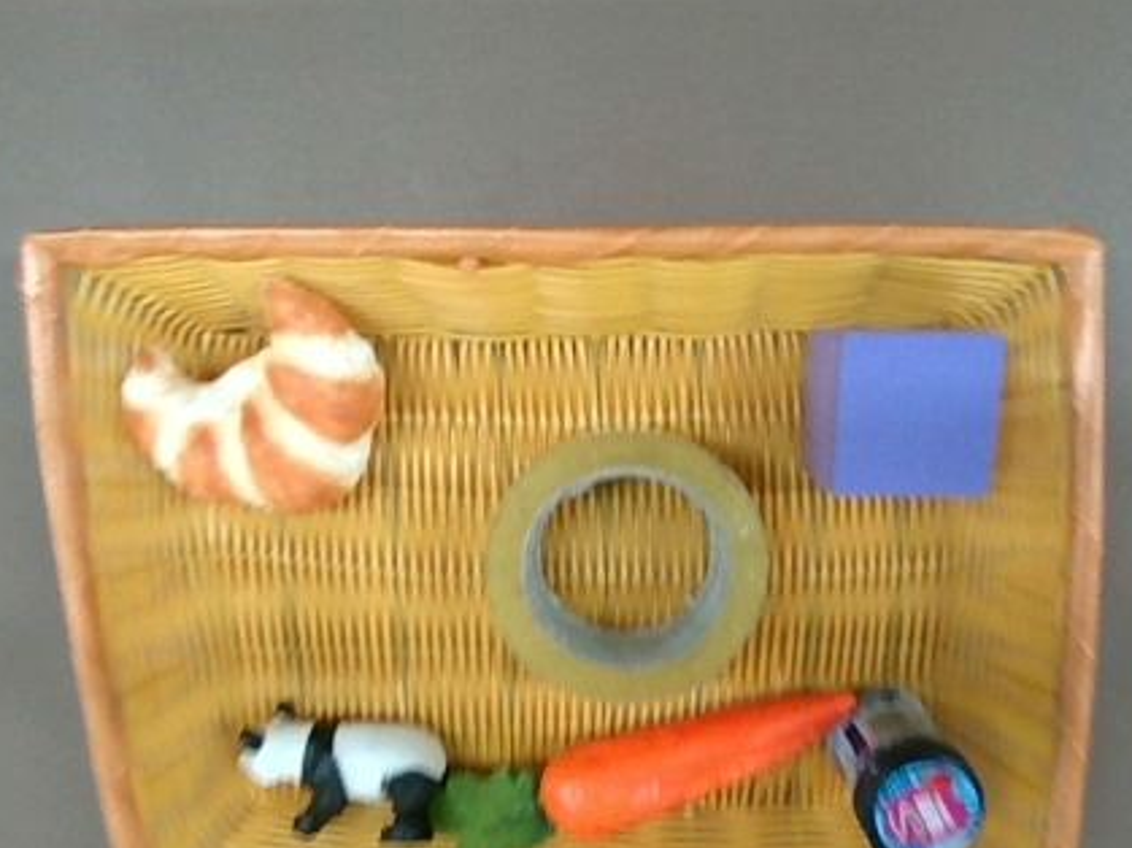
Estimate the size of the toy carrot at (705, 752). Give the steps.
True size ≈ 14.4 cm
Edges: (542, 807), (854, 703)
Size in pixels = √((854 − 542)² + (807 − 703)²) = 329 px
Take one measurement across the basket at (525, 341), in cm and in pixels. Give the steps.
True size ≈ 39.8 cm
Edges: (63, 586), (1097, 578)
Size in pixels = √((1097 − 63)² + (586 − 578)²) = 1034 px
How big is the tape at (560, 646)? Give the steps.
True size ≈ 11.0 cm
Edges: (487, 565), (765, 565)
Size in pixels = 765 − 487 = 278 px
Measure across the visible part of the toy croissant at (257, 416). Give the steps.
True size ≈ 9.6 cm
Edges: (164, 469), (371, 353)
Size in pixels = √((371 − 164)² + (469 − 353)²) = 237 px
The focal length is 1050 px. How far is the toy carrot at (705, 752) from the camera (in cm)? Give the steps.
Depth = focal length × true size ÷ size in pixels = 1050 × 14.4 ÷ 329 = 46.0 cm
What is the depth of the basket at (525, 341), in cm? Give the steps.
Depth = focal length × true size ÷ size in pixels = 1050 × 39.8 ÷ 1034 = 40.4 cm
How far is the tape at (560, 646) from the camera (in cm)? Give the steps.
Depth = focal length × true size ÷ size in pixels = 1050 × 11.0 ÷ 278 = 41.5 cm
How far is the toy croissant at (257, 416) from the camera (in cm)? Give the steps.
Depth = focal length × true size ÷ size in pixels = 1050 × 9.6 ÷ 237 = 42.5 cm
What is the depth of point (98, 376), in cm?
40.1
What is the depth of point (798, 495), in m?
0.459
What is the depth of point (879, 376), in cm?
38.5
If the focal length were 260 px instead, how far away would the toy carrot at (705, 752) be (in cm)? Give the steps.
Depth = focal length × true size ÷ size in pixels = 260 × 14.4 ÷ 329 = 11.4 cm
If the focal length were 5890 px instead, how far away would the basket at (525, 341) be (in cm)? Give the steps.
Depth = focal length × true size ÷ size in pixels = 5890 × 39.8 ÷ 1034 = 226.7 cm
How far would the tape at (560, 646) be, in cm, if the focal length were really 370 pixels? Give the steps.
Depth = focal length × true size ÷ size in pixels = 370 × 11.0 ÷ 278 = 14.6 cm
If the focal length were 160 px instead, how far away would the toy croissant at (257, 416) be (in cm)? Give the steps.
Depth = focal length × true size ÷ size in pixels = 160 × 9.6 ÷ 237 = 6.5 cm
